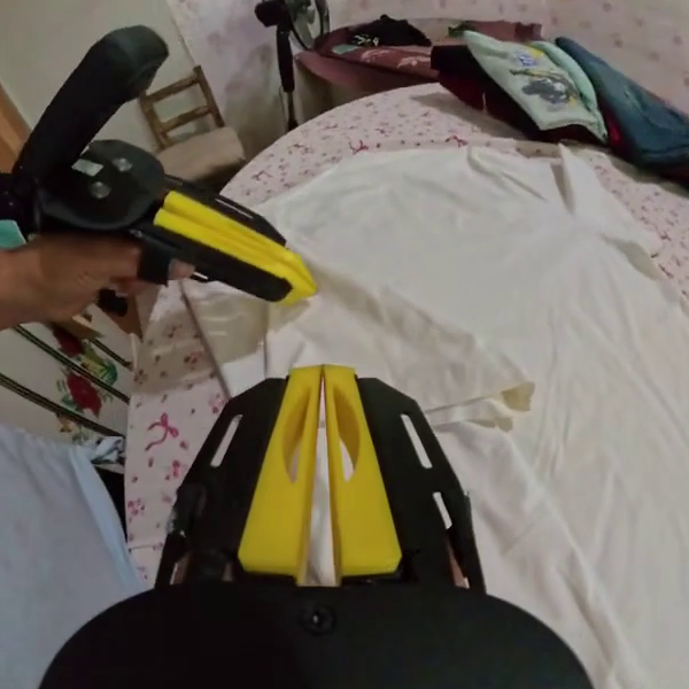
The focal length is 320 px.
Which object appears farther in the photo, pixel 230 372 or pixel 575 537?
pixel 230 372

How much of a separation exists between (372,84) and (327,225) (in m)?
1.112

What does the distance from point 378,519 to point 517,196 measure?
34.1cm

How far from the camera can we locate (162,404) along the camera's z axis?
208 mm

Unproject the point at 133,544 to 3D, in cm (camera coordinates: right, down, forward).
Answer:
(-13.6, 12.9, 15.5)

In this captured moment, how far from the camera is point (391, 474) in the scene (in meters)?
0.075

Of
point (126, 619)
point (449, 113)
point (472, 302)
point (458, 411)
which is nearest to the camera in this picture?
point (126, 619)

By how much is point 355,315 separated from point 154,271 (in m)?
0.133

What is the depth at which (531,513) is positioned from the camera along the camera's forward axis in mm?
147

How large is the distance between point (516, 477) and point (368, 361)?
0.375ft

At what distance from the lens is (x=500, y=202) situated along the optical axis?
0.939 feet

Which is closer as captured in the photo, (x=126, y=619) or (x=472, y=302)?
(x=126, y=619)

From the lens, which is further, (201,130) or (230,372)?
(201,130)

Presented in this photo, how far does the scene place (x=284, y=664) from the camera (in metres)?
0.033

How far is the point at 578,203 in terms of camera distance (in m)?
0.279

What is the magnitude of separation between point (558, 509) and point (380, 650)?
0.550ft

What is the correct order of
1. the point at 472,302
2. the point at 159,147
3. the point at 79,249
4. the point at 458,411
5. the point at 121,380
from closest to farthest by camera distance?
the point at 79,249, the point at 458,411, the point at 472,302, the point at 121,380, the point at 159,147

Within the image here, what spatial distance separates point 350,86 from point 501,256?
1.256 meters

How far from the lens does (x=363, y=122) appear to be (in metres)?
0.418

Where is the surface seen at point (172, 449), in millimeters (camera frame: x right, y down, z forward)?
(-115, 69, 189)

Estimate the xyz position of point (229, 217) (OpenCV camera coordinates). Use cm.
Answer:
(-5.9, -6.8, 15.7)

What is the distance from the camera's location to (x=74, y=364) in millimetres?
476

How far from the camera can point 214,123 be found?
1.116 m
